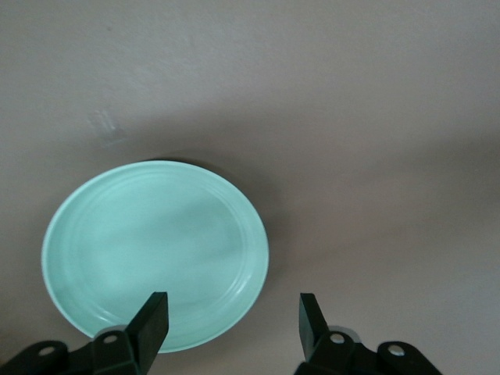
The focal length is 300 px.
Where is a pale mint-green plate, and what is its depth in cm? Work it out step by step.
Pixel: (150, 226)
Edge pixels: (47, 229), (264, 278)
Apparent size = √((264 − 47)² + (278 − 229)²) = 222 px
Physical size ≈ 19.7 cm
Distance = focal length × physical size / apparent size = 300 × 19.7 / 222 = 26.6 cm
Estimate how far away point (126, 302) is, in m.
0.30
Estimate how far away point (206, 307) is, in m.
0.32
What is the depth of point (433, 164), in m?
0.33
